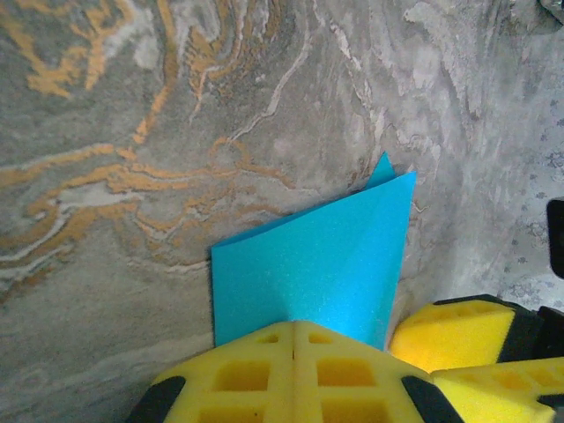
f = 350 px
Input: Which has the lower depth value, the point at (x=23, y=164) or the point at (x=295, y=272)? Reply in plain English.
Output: The point at (x=23, y=164) is closer.
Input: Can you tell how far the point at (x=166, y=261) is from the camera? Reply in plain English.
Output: I'd estimate 61mm.
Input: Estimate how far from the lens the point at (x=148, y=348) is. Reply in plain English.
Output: Estimated at 62mm.
